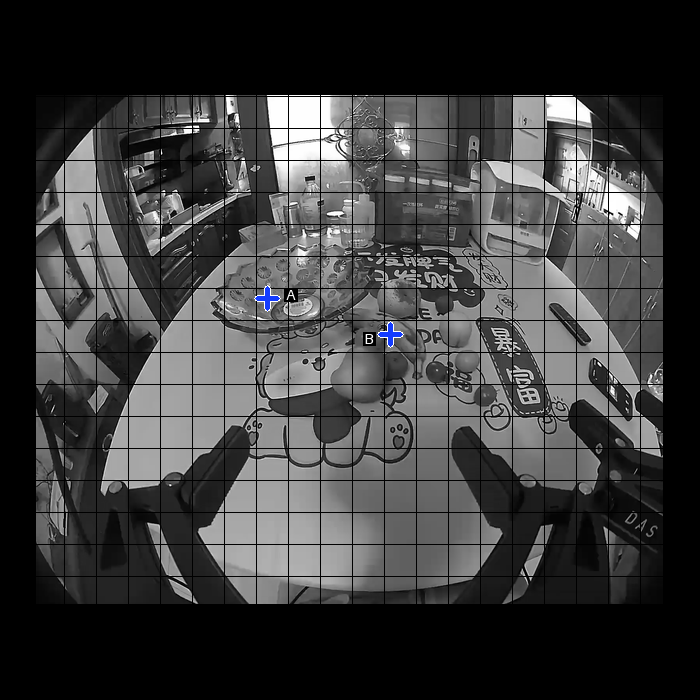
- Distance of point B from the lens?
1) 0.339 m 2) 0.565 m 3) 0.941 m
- 1
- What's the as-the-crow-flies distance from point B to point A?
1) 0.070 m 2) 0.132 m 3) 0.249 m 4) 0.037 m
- 3
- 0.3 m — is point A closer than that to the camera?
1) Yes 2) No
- 2
